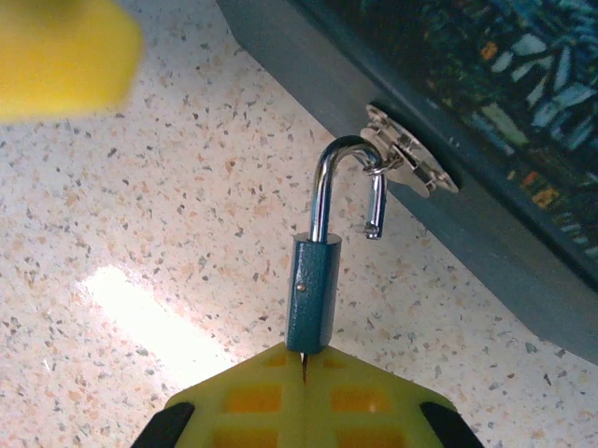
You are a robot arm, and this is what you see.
the padlock at (312, 295) z-depth ... 3.1 inches
the painted tin at (486, 103) z-depth ... 2.2 inches
the surface at (303, 306) range from camera ... 3.1 inches
deeper of the surface at (434, 370) and the shackle at (339, 158) ... the surface at (434, 370)
